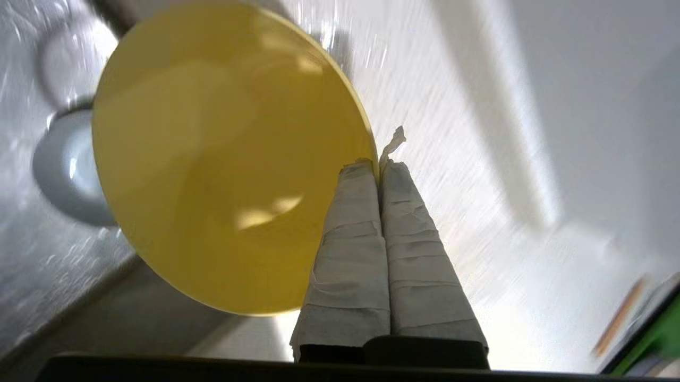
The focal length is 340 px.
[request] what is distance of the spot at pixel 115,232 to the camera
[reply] 39.6 cm
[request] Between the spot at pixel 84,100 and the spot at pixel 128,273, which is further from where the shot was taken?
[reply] The spot at pixel 128,273
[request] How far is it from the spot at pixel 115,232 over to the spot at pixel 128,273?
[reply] 5.4 cm
